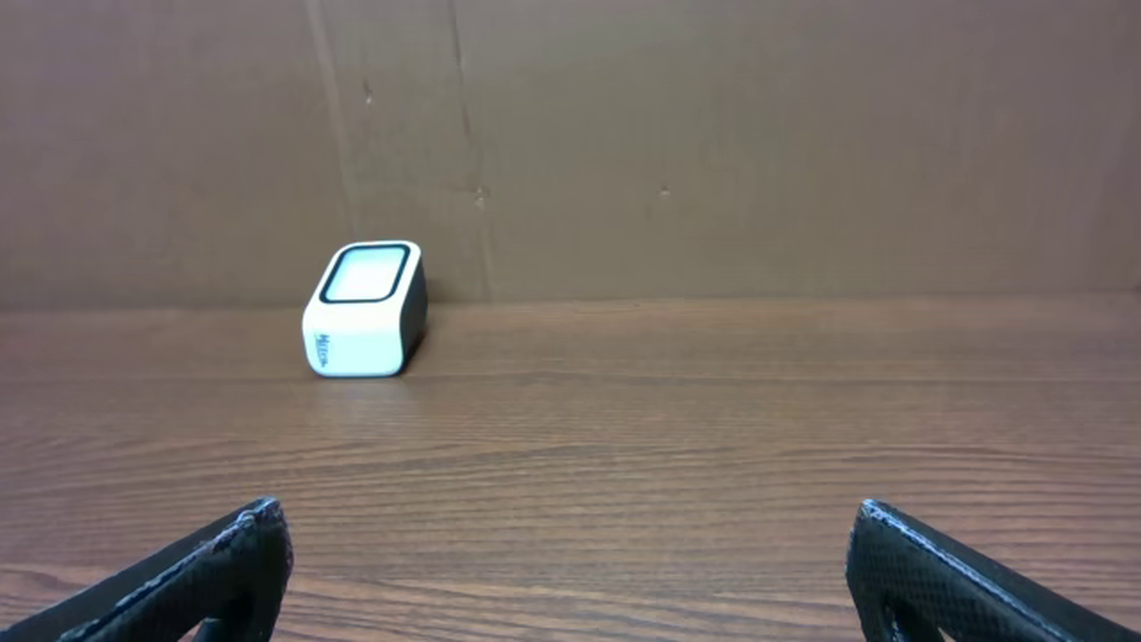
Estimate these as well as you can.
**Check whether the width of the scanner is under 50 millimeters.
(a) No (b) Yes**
(a)

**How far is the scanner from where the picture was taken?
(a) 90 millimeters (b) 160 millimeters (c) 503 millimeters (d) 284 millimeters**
(c)

